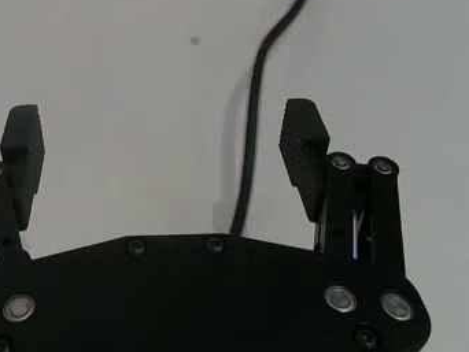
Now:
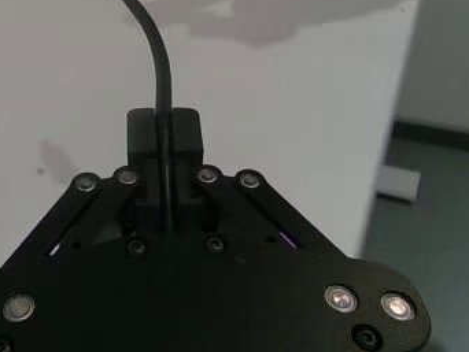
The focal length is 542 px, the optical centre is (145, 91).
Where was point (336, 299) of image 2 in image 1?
on the gripper
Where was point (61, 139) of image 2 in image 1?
[219, 8]
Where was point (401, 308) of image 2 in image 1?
on the gripper
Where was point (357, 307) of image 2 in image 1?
on the gripper
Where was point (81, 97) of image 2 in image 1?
out of view
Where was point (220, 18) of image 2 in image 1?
out of view
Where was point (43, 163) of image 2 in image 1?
[195, 33]
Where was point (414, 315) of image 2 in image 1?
on the gripper
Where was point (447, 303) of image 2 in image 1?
out of view
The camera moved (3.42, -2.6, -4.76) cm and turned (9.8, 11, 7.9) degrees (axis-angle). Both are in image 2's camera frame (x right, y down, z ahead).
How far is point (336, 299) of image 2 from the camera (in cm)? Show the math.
In image 1: it moves with the camera, so can't triangulate
Depth by eye ≈ 10.3 cm
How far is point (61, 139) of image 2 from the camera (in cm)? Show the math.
In image 1: (219, 8)
Lens distortion: small
Without the rotation = (219, 8) rotated by (-9.8, -11, -7.9) degrees = (109, 99)
Parallax in x = 109 − 61 = 48 px
Pixels from centre = 109 − 145 = -36 px
Depth = (focal length × move right − pixels from centre × move ahead) ÷ parallax = (542 × 3.42 − (-36) × (-4.76)) ÷ 48 = (1853.64 − 171.36) ÷ 48 = 1682.28 ÷ 48 = 35.0 cm
